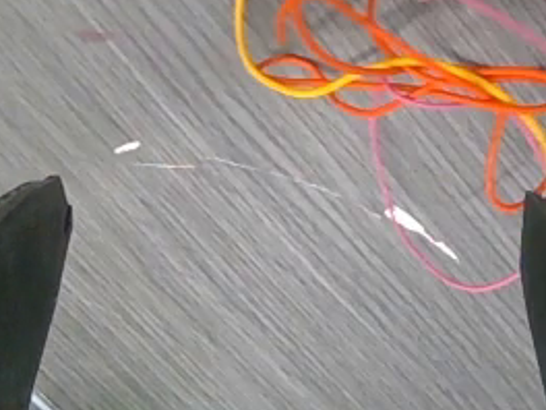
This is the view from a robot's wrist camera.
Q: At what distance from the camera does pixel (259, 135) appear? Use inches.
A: About 10.1 inches from the camera.
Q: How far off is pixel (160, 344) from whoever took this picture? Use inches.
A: I'd estimate 12.0 inches.
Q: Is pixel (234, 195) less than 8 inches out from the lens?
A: No
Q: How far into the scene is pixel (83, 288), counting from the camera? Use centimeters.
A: About 29.9 centimeters from the camera.
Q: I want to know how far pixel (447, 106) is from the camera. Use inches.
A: Depth: 9.5 inches.
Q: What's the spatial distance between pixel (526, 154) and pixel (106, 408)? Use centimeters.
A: The distance is about 17.4 centimeters.
